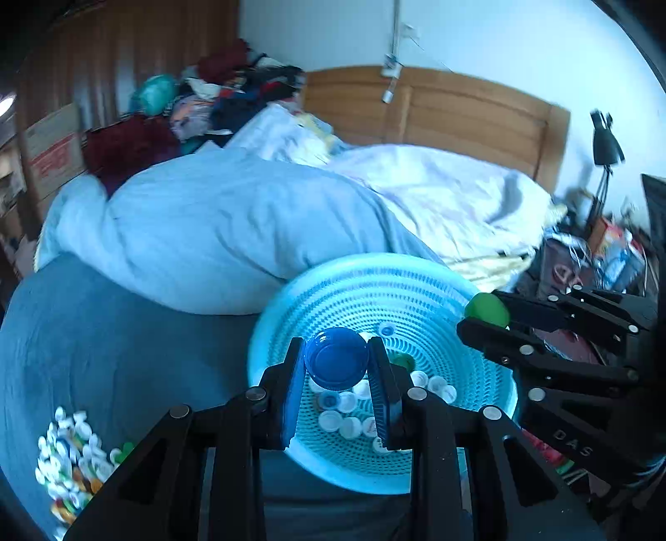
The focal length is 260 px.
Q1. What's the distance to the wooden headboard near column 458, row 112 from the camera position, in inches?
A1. 32.8

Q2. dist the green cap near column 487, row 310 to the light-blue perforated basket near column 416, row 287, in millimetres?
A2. 298

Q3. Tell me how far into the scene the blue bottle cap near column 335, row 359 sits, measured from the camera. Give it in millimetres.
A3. 109

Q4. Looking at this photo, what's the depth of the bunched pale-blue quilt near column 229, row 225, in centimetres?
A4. 55.3

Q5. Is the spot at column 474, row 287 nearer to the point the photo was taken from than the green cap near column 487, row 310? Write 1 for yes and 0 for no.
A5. 0

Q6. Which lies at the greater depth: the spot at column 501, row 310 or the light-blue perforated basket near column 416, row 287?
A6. light-blue perforated basket near column 416, row 287

